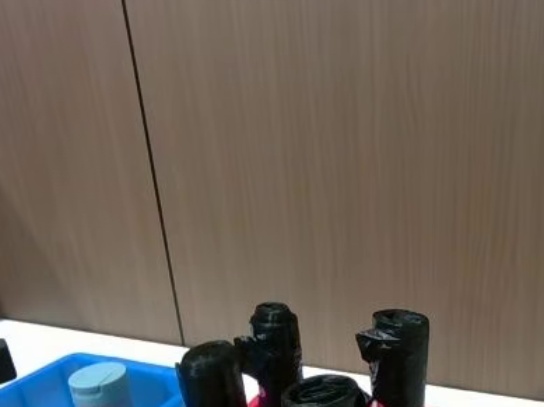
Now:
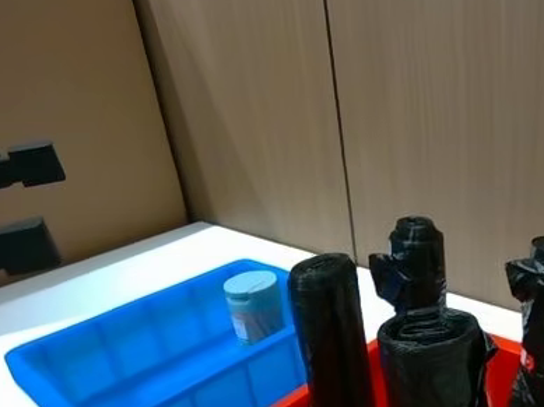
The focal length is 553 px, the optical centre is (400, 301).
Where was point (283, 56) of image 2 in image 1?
[95, 152]
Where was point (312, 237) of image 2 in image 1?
[132, 323]
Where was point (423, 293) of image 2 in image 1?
[285, 365]
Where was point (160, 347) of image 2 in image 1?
out of view
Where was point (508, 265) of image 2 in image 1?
[358, 335]
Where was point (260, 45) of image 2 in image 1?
[68, 140]
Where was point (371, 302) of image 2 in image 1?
hidden
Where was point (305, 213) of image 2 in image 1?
[123, 301]
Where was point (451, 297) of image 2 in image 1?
hidden
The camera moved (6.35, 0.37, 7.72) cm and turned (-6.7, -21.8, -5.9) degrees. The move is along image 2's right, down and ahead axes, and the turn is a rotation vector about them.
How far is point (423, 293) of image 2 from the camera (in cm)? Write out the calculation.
Match in image 1: (285, 365)
Lens distortion: small
Without the rotation = (285, 365) rotated by (6.7, 21.8, 5.9) degrees = (495, 298)
Disparity in x = 495 - 423 = 72 px
Pixels from centre = 495 - 400 = 95 px
Depth = (focal length * move right - pixels from centre * move ahead) / disparity = (553 * 6.35 - 95 * 7.72) / 72 = (3511.55 - 733.4) / 72 = 2778.15 / 72 = 38.6 cm
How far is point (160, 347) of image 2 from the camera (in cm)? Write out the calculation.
Match in image 1: out of view, so can't triangulate
Depth by eye ~ 53.9 cm
